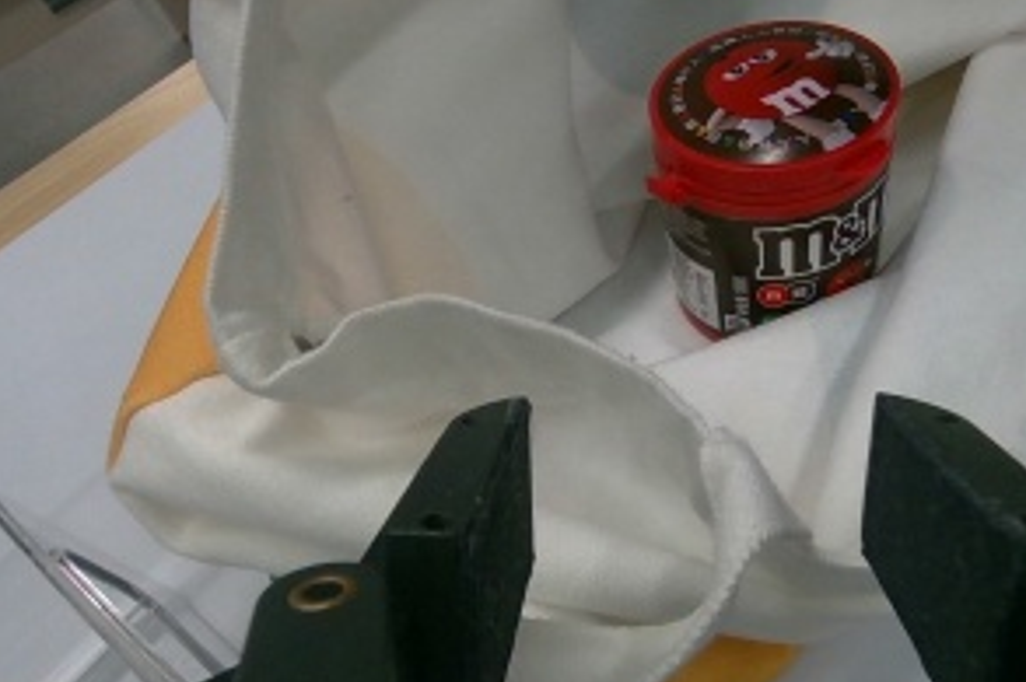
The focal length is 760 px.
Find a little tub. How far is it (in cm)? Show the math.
Pixel: (775, 173)
Endpoints: (649, 180), (884, 180)
Apparent span = 884 - 649 = 235 px
Physical span: about 5.9 cm
Distance = focal length * physical span / apparent span = 760 * 5.9 / 235 = 19.1 cm
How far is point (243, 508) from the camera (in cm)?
15.6
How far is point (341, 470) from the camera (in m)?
0.15
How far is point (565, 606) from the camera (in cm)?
15.2
